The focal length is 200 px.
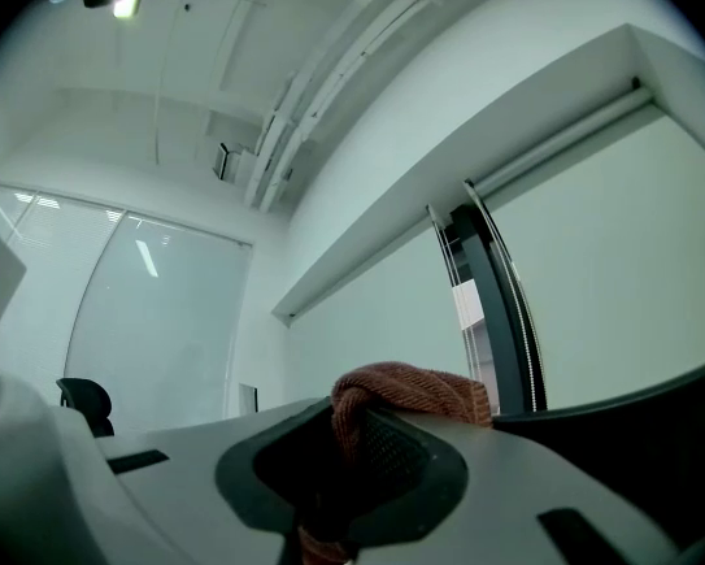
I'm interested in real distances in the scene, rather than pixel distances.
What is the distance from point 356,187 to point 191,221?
1.48 meters

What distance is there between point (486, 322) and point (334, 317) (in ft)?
2.23

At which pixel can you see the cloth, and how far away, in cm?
[408, 389], 8.8 cm

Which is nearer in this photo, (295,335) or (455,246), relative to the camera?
(455,246)

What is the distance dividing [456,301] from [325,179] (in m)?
1.20

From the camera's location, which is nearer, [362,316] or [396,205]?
[396,205]

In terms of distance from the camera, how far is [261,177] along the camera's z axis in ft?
4.98

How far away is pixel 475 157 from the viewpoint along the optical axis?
1.512 feet

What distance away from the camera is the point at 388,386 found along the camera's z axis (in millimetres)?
90

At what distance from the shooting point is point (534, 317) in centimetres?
34.2

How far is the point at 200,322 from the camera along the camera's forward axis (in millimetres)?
1149

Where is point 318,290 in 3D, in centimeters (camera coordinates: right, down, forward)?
(-20.0, 4.5, 114.8)

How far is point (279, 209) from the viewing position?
1.99m

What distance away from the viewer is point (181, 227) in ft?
4.27

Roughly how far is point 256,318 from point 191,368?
0.58 m

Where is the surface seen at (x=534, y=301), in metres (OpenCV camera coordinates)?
(0.415, 0.036, 0.351)

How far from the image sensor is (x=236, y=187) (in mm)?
1782

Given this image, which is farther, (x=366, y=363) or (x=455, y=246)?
(x=366, y=363)
